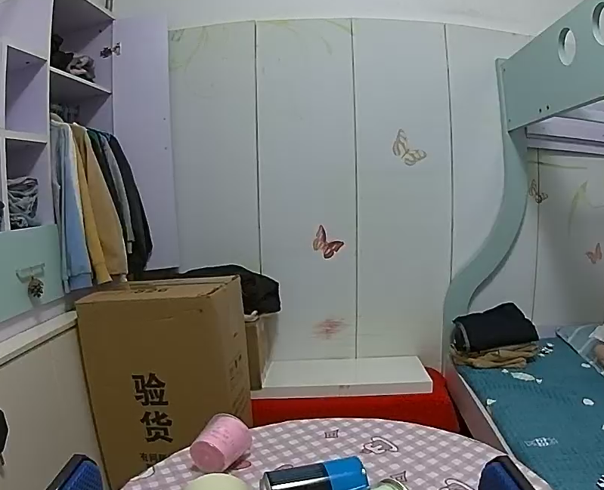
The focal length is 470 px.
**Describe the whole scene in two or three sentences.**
This is a bedroom with pale wall panels decorated with butterflies, and clothes hanging in a wardrobe on the left. A big cardboard box with Chinese characters stands near the wardrobe, and a bed with teal bedding is on the right. In the foreground, a table with a pink and white checkered cover holds a pink cup and a black and blue can.

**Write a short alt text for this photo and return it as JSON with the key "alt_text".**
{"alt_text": "A bedroom with a checkered table in front, a large cardboard box, hanging clothes and a bed with teal bedding."}

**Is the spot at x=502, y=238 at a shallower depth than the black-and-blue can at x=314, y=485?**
No.

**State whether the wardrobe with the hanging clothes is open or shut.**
The wardrobe is open, with the clothes inside in view.

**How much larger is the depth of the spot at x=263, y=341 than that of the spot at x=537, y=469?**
Roughly 83.9 cm.

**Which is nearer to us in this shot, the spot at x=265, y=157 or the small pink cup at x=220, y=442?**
The small pink cup at x=220, y=442.

